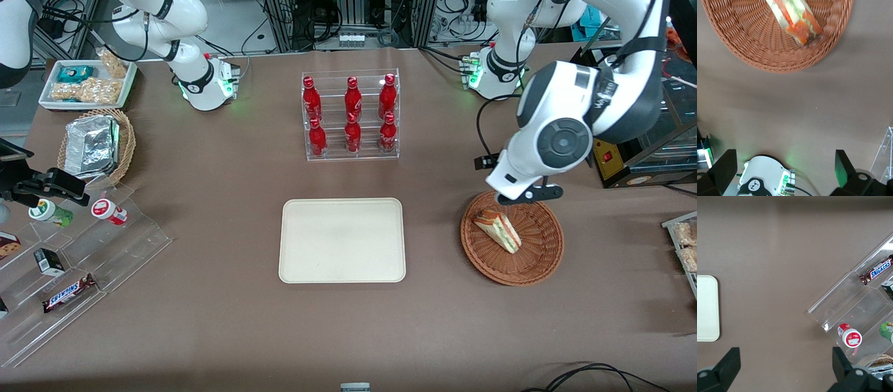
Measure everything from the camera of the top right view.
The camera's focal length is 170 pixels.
I want to know how far the surface at (795, 56) is from the camera.
(A) 7.0 inches
(B) 15.0 inches
(C) 32.0 inches
(D) 68.3 inches
=> (B) 15.0 inches
Find the distance between the sandwich seen at (794, 16) and the camera.
(A) 6.7 inches
(B) 9.9 inches
=> (B) 9.9 inches
What's the depth to the round reddish-brown basket seen at (747, 31)?
(A) 8.9 inches
(B) 15.6 inches
=> (B) 15.6 inches
What is the true 3D distance from the sandwich seen at (794, 16) to the round reddish-brown basket seen at (747, 31)?
(A) 7.3 inches
(B) 3.4 inches
=> (A) 7.3 inches
From this vantage point, how far off is the surface at (856, 182)?
(A) 3.8 inches
(B) 7.3 inches
(C) 2.0 inches
=> (A) 3.8 inches
Which object, the surface at (776, 85) or the surface at (748, 176), has more distance to the camera?
(A) the surface at (776, 85)
(B) the surface at (748, 176)
=> (B) the surface at (748, 176)
Please tell me the depth of the surface at (753, 91) as seen from the camera.
(A) 19.5 inches
(B) 40.0 inches
(C) 168.2 inches
(D) 82.0 inches
=> (A) 19.5 inches
